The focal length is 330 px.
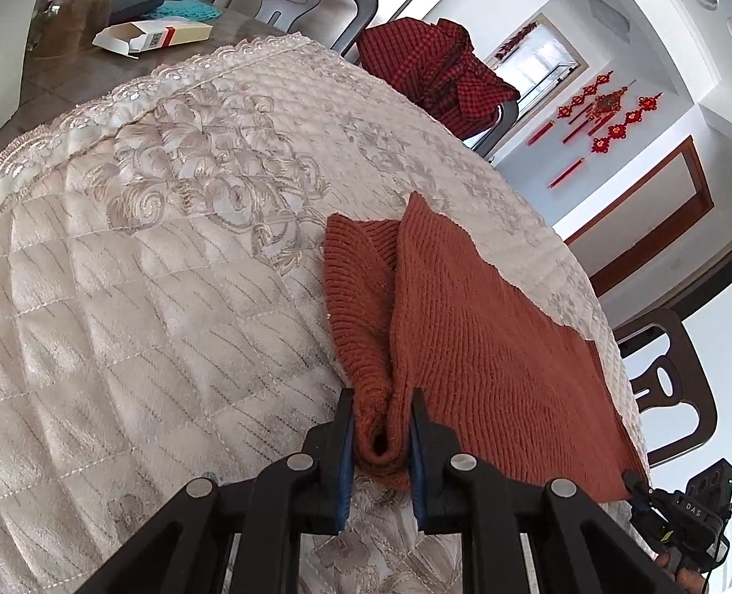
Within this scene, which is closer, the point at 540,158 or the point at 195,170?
the point at 195,170

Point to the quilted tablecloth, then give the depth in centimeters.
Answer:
(141, 291), 11.2 centimeters

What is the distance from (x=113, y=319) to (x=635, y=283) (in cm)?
365.3

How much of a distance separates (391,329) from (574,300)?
0.481 m

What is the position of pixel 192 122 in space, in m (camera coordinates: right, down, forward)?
(-0.120, -0.121, 0.184)

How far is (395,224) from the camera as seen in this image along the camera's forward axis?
8.75 inches

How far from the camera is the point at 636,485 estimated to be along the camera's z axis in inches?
7.79

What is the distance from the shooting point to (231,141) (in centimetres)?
19.8

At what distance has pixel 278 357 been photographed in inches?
5.27

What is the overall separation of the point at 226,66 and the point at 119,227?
0.818ft

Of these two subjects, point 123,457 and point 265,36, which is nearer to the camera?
point 123,457

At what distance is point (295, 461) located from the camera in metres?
0.076

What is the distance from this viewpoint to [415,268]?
0.191 m

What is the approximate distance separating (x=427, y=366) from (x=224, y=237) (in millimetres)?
116

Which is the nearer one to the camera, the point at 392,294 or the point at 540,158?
the point at 392,294

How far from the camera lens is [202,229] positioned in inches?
5.74

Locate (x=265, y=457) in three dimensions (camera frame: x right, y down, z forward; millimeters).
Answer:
(-37, 57, 106)

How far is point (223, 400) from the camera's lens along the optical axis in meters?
0.110
